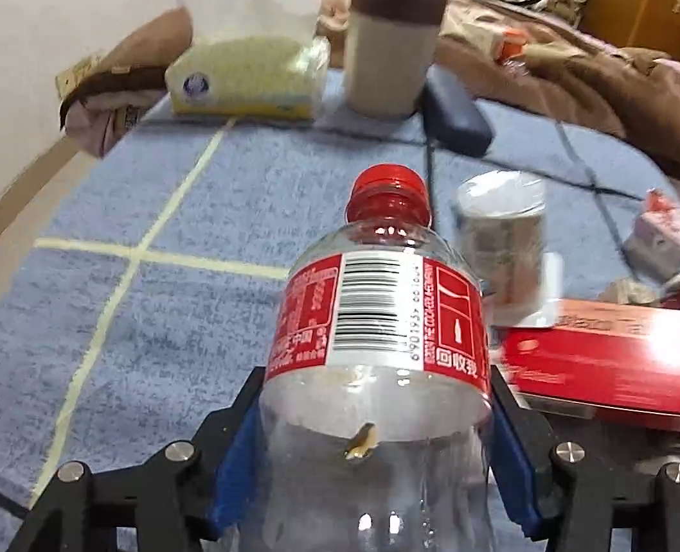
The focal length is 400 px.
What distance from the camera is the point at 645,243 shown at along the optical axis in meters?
0.234

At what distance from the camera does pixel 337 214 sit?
0.242 m

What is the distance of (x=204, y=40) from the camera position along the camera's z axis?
0.300 meters

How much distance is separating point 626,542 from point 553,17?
2.552 metres

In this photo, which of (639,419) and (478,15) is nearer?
(639,419)

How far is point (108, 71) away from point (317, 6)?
1.404ft

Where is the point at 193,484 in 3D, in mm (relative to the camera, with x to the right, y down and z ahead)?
(-31, 42, 69)

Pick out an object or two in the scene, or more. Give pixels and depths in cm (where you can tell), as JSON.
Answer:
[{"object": "red box", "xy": [615, 363], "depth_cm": 14.2}, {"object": "empty clear plastic bottle", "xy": [378, 325]}, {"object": "white labelled pot", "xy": [500, 242], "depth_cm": 15.6}]

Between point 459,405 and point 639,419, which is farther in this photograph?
point 639,419

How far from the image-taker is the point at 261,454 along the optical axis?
3.40 inches

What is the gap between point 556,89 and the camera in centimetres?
56.4

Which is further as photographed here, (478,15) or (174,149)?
(478,15)

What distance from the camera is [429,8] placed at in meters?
0.259

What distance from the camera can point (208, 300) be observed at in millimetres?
192

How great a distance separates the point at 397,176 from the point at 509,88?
49.8cm

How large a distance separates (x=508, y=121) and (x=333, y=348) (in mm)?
372

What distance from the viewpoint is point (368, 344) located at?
0.087 metres

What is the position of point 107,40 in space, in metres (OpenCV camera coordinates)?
(-0.898, -0.874, 1.107)
